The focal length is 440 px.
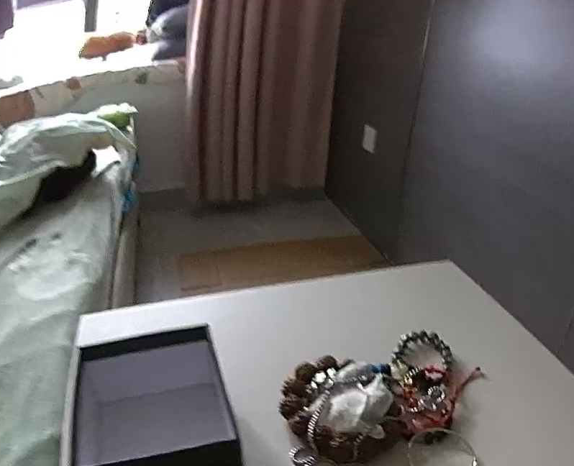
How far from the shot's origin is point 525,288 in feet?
2.674

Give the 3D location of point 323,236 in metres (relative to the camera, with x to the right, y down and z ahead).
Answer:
(0.131, 0.015, 1.616)

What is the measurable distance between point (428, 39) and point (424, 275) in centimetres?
91.4

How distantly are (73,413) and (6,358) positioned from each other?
7.60 inches

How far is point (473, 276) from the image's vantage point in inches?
39.12

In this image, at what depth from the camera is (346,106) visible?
1.702m

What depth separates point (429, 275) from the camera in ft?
1.609

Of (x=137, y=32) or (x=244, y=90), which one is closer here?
(x=244, y=90)

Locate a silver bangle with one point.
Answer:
[444, 464]

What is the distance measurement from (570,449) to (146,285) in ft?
4.143

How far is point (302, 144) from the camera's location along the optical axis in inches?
71.77

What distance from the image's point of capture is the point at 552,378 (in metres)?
0.323

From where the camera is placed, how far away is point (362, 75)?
1553 mm

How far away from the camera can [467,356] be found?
360mm

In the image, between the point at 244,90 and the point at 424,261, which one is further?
the point at 244,90

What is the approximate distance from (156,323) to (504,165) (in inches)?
30.75

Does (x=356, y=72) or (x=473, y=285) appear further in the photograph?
(x=356, y=72)

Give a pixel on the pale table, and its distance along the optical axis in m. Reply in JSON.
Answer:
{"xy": [453, 324], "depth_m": 0.402}

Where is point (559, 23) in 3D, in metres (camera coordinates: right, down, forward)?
(0.478, -0.452, 0.682)
